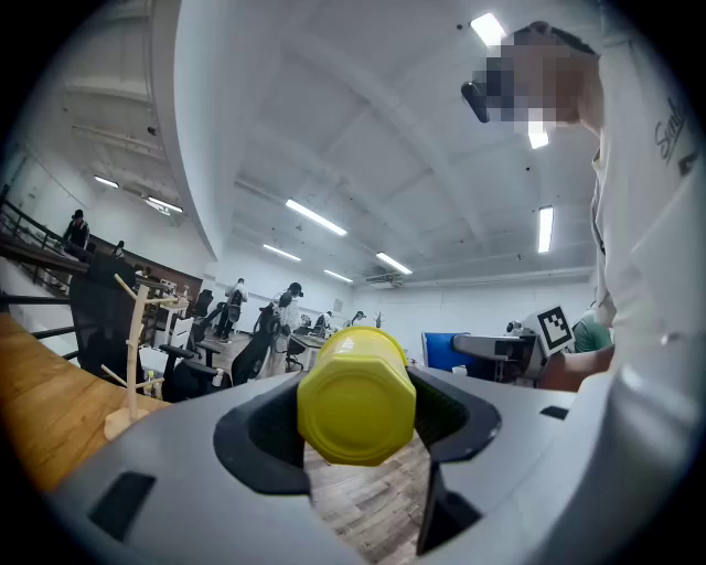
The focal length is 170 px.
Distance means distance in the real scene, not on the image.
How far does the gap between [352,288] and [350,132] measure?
5.75m

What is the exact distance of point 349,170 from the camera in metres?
2.53

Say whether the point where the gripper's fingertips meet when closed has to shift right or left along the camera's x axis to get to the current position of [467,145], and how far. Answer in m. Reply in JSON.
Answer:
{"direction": "right", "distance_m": 1.603}

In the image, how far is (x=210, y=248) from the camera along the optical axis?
3.21m

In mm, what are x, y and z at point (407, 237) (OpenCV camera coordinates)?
(1328, -1212, 4058)

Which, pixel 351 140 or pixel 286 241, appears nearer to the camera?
pixel 351 140

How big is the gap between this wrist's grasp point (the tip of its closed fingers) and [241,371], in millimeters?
1328

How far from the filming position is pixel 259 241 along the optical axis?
497.1 cm

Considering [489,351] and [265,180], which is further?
[265,180]

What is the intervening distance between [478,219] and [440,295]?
8.039 ft

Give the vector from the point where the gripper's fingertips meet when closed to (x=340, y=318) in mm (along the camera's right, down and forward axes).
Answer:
(-632, 1309, 6604)

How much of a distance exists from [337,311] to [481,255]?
213.33 inches

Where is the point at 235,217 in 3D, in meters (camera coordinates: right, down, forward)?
(-3.387, -1.904, 3.919)

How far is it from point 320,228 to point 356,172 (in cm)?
195.2

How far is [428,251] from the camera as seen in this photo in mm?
4421

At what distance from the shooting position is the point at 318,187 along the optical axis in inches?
115.69

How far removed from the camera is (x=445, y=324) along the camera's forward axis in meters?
4.28

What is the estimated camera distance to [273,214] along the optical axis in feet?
12.43

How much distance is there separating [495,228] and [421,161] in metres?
2.36

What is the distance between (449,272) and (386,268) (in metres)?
2.05

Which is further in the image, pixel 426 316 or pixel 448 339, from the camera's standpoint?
pixel 426 316

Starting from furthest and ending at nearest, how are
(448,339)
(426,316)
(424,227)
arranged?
(426,316), (424,227), (448,339)

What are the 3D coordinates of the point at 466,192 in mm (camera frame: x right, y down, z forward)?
(1996, -1678, 2456)

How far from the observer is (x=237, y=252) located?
4672mm

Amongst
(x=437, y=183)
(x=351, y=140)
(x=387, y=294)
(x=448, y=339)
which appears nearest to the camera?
(x=448, y=339)

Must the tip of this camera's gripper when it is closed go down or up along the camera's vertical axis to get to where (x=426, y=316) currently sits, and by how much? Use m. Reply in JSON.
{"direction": "down", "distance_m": 0.882}

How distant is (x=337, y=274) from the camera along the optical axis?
624.5 centimetres
